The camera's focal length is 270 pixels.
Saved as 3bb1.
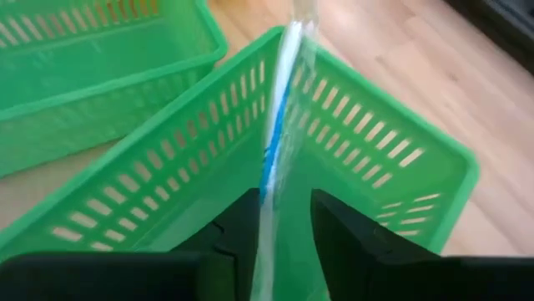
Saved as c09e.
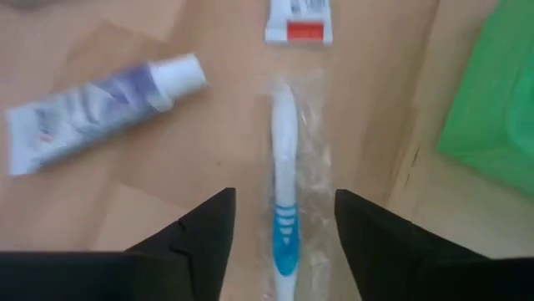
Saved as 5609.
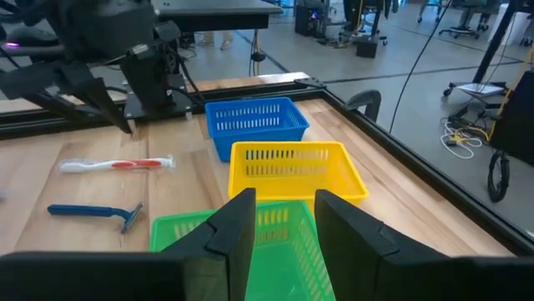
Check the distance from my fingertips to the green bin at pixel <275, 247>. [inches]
About 8.2 inches straight-line.

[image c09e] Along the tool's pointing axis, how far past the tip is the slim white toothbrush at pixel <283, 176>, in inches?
About 1.1 inches.

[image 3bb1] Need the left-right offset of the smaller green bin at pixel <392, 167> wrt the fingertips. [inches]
Approximately 2.2 inches to the right.

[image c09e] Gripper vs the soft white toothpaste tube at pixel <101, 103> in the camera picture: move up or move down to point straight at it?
Up.

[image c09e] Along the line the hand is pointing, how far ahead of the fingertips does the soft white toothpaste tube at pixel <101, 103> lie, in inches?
The soft white toothpaste tube at pixel <101, 103>: 1.1 inches.

